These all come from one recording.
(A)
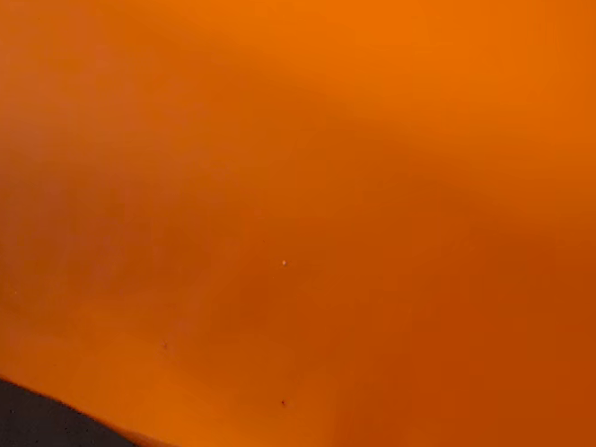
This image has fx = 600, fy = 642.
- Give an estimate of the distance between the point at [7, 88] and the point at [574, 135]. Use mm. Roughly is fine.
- About 132 millimeters.
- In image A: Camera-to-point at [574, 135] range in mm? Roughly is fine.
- About 97 millimeters.
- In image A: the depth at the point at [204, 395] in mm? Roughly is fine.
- About 138 millimeters.
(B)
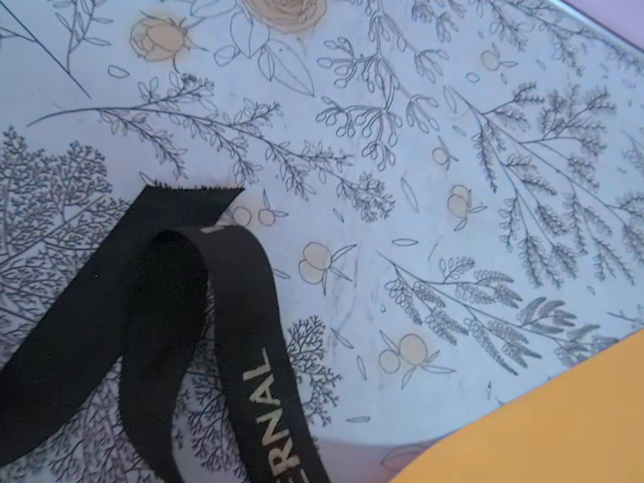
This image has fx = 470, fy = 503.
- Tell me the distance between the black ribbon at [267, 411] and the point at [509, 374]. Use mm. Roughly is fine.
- About 99 millimeters.
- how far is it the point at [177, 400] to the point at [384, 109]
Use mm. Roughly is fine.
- About 133 millimeters.
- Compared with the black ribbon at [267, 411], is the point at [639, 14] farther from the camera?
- Yep.
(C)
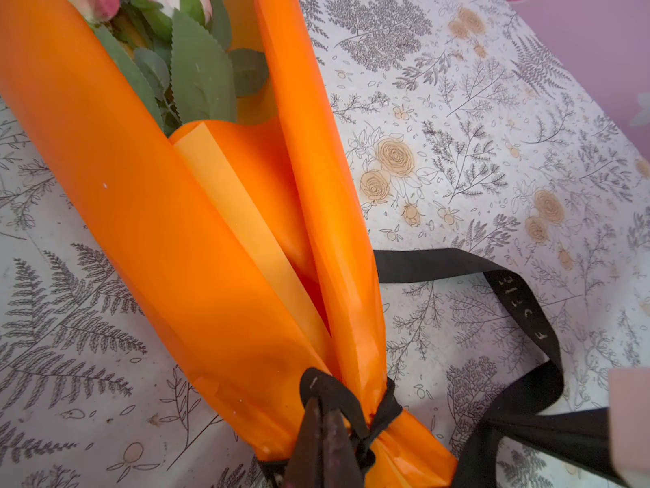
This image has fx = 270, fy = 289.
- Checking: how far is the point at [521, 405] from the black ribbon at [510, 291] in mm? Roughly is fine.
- About 82 millimeters.
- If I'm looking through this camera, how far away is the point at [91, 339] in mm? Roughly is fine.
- About 144 millimeters.
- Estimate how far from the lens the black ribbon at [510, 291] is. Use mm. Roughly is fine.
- About 230 millimeters.
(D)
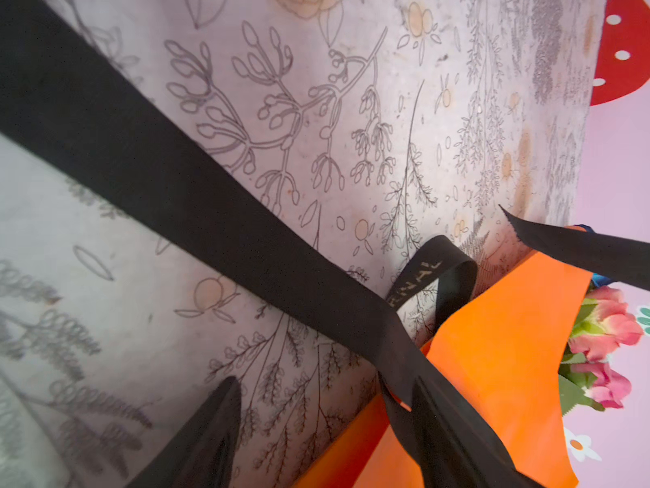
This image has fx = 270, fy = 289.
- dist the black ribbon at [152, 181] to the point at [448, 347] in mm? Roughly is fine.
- About 175 millimeters.
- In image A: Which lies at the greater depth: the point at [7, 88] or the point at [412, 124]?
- The point at [7, 88].
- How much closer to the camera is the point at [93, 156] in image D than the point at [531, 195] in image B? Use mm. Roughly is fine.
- 156 millimeters.
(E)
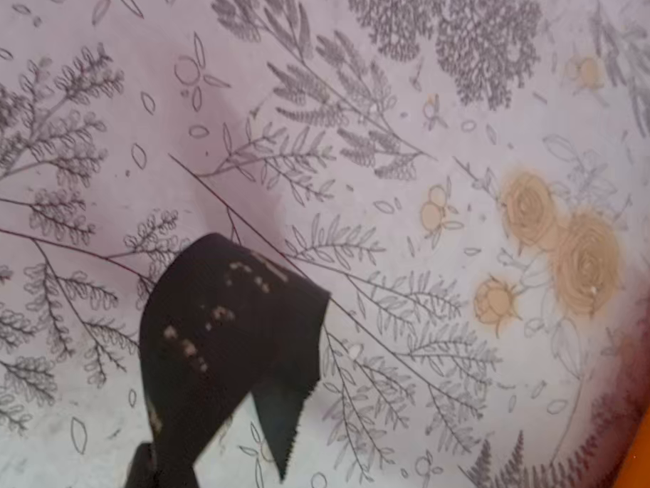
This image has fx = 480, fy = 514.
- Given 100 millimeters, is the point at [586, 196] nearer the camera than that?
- Nope.
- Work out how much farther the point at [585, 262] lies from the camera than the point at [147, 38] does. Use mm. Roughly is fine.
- About 127 millimeters.
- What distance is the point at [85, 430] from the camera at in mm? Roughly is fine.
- About 127 millimeters.
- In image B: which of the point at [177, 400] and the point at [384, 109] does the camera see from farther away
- The point at [384, 109].
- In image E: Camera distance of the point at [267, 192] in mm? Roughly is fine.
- About 158 millimeters.
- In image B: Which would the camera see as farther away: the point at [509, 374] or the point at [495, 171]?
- The point at [495, 171].
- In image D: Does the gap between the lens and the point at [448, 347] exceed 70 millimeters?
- Yep.
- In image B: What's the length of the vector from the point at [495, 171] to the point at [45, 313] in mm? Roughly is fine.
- About 182 millimeters.
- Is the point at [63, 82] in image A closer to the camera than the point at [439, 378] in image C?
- Yep.
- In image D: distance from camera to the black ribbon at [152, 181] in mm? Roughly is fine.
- About 72 millimeters.
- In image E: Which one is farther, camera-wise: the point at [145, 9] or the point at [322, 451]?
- The point at [322, 451].
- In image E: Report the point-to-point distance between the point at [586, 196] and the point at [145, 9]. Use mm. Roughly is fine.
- About 207 millimeters.
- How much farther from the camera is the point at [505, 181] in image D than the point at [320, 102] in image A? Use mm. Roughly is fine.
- 107 millimeters.
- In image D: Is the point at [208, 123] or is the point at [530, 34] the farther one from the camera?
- The point at [530, 34].
